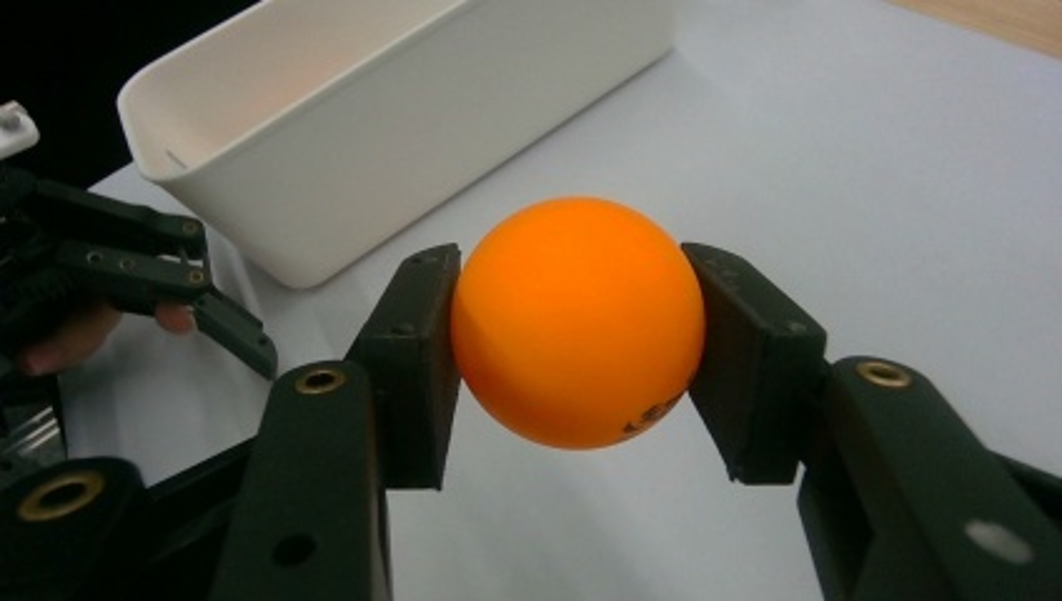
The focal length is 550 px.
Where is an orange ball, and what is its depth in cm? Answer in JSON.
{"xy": [577, 319], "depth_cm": 8.1}
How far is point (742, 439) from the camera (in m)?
0.080
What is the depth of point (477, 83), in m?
0.256
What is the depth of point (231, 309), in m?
0.210
